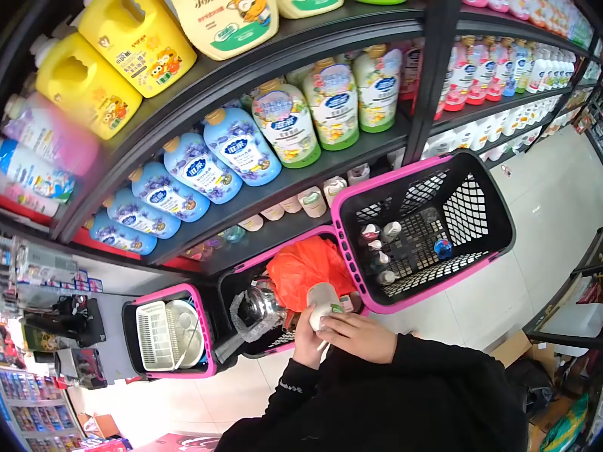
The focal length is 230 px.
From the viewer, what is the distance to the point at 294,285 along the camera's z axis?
0.767m

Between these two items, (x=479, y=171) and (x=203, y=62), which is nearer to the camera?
(x=203, y=62)

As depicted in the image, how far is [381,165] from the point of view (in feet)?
2.752

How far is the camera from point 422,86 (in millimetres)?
353

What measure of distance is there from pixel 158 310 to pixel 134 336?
0.206 m

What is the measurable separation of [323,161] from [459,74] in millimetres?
430

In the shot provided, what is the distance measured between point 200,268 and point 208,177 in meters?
0.485

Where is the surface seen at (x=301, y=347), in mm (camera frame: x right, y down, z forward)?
(-1, 232, 400)

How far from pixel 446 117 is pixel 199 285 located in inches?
41.67

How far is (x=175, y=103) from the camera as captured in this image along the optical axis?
0.244m

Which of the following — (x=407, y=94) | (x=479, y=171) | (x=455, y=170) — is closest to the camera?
(x=407, y=94)

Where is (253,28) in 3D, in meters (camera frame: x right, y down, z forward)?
(-0.057, -0.230, 0.192)

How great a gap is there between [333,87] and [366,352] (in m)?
0.448

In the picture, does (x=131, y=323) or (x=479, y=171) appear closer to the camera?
(x=479, y=171)

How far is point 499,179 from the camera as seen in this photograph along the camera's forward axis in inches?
44.71

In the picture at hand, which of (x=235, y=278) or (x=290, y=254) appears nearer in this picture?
(x=290, y=254)

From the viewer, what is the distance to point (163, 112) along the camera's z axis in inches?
9.70

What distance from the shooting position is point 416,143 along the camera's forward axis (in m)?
0.540

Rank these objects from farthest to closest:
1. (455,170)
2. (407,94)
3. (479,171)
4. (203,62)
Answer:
1. (455,170)
2. (479,171)
3. (407,94)
4. (203,62)

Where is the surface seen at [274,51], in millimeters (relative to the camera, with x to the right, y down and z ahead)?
(-36, -223, 233)

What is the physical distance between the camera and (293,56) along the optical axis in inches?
9.74

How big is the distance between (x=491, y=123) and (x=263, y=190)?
0.906 m

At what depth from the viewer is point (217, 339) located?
2.406 feet
